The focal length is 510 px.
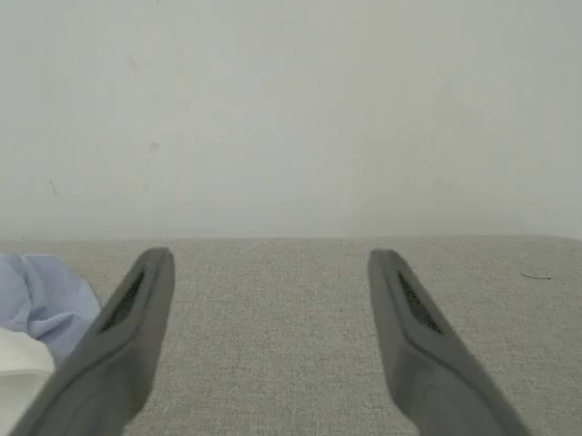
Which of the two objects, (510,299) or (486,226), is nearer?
(510,299)

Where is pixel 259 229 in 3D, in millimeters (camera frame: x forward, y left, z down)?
(588, 36, 13)

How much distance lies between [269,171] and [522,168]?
0.873 ft

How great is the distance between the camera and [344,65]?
50.1cm

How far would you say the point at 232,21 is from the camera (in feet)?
1.594

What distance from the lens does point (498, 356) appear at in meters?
0.303

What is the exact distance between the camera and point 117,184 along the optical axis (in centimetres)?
57.0

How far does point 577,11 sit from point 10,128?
1.885 ft

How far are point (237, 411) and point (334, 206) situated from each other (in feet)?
1.117

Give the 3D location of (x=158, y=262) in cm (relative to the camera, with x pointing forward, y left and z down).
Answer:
(10.2, 2.7, 0.9)

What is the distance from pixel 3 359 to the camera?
0.222 metres

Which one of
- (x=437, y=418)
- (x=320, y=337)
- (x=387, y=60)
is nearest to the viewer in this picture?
(x=437, y=418)

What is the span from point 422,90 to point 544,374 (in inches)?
12.08

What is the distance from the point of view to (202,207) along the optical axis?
0.579m

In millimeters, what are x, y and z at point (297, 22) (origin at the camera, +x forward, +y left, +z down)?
(484, -7, -183)

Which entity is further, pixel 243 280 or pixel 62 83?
pixel 62 83

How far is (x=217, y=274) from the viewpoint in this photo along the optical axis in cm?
38.6

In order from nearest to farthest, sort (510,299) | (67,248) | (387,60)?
(510,299) < (67,248) < (387,60)

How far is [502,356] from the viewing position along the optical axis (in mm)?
303

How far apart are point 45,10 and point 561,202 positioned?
0.564m

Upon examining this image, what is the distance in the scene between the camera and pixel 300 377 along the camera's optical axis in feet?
0.923

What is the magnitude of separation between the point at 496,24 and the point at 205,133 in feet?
0.981

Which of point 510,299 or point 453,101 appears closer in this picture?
point 510,299
